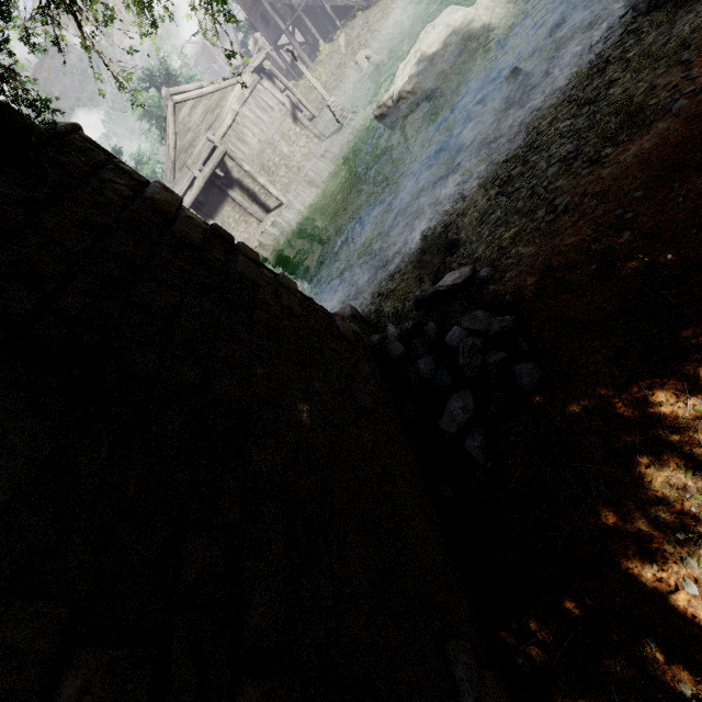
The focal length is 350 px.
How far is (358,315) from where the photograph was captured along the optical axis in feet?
30.0

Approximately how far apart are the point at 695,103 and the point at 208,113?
25072 mm

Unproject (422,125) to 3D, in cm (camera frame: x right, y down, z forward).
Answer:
(339, -1064, 1656)

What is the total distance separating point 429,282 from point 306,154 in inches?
838

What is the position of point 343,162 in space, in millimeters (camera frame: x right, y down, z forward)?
(-458, -12092, 22562)

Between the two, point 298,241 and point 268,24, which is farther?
point 268,24

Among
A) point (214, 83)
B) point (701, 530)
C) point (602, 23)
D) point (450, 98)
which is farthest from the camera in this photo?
point (214, 83)

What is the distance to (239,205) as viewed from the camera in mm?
25266

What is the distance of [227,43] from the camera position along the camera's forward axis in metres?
59.7

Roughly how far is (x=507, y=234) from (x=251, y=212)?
2251 centimetres

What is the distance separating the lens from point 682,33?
6352 mm

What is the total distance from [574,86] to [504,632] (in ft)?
37.1

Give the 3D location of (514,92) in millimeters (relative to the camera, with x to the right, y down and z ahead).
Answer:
(5179, -8159, 11086)

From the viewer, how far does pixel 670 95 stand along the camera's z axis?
18.5 ft

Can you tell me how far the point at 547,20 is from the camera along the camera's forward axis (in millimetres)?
12617

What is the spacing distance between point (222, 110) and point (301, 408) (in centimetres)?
2586

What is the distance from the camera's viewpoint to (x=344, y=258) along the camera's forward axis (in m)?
16.0

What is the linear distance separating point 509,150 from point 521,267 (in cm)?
513

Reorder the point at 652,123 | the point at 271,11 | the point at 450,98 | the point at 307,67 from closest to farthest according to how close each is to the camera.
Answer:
the point at 652,123
the point at 450,98
the point at 271,11
the point at 307,67

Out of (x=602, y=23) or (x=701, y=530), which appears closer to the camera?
(x=701, y=530)

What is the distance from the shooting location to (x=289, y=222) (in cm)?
2436

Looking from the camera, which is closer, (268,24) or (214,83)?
(214,83)

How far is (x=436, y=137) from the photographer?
1492 cm
